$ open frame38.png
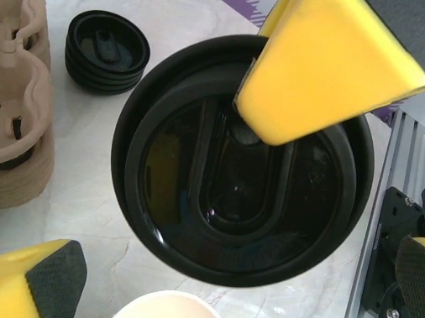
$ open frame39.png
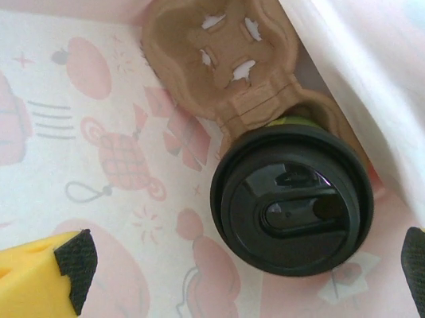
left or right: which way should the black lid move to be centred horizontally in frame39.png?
left

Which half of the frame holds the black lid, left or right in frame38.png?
left

